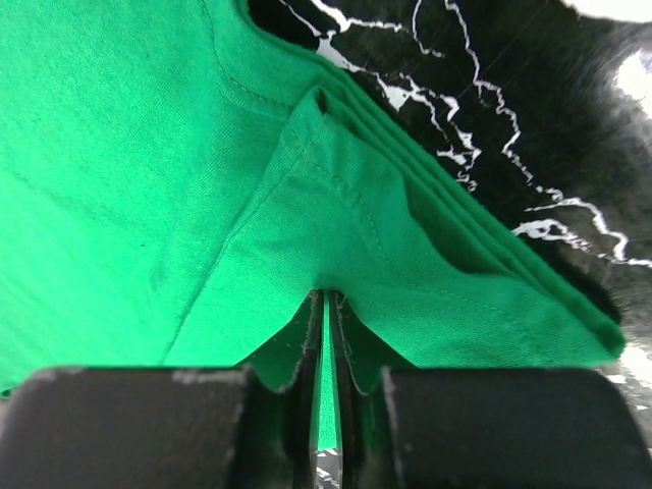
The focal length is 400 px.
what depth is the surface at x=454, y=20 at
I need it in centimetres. It's roughly 8.6 centimetres from the lens.
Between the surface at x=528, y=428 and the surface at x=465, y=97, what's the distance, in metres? Looks like 0.082 metres.
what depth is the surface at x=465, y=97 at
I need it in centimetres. Close to 9.4 centimetres.
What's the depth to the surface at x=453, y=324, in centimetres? The camera is 13.1 centimetres from the surface at x=453, y=324.
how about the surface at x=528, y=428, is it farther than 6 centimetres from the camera no
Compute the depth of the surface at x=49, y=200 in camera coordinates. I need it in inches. The camera is 7.9 inches from the surface at x=49, y=200.
